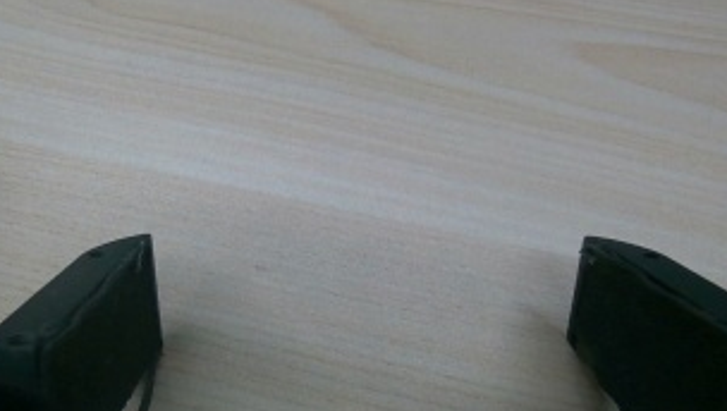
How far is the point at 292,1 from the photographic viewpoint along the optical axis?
0.152 m

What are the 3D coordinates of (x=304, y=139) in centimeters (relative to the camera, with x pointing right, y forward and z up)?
(-1.4, 12.6, 1.6)

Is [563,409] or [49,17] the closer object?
[563,409]

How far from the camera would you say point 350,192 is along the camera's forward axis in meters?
0.119

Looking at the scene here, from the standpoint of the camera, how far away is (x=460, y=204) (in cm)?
12.0

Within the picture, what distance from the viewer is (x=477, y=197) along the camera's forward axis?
12.1cm

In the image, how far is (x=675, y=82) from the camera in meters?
0.144

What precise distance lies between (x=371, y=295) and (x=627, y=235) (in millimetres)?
58

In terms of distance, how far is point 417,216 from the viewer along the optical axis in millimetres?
117

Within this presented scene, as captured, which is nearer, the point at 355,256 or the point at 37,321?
the point at 37,321

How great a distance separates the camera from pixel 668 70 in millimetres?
146

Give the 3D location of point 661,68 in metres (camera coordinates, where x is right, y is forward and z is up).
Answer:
(0.078, 0.146, 0.036)

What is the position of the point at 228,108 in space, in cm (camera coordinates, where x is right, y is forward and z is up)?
(-3.4, 13.0, 2.4)

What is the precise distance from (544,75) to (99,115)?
0.115 m

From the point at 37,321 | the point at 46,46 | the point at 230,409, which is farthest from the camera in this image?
the point at 46,46

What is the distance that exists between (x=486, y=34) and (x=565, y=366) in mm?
92

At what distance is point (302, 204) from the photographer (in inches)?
4.60

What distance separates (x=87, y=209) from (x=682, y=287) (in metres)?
0.113

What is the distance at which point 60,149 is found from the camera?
0.120 metres

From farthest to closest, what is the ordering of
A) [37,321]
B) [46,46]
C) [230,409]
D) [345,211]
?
[46,46]
[345,211]
[230,409]
[37,321]

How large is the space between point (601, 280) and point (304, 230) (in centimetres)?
5.8

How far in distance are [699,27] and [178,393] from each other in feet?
0.543
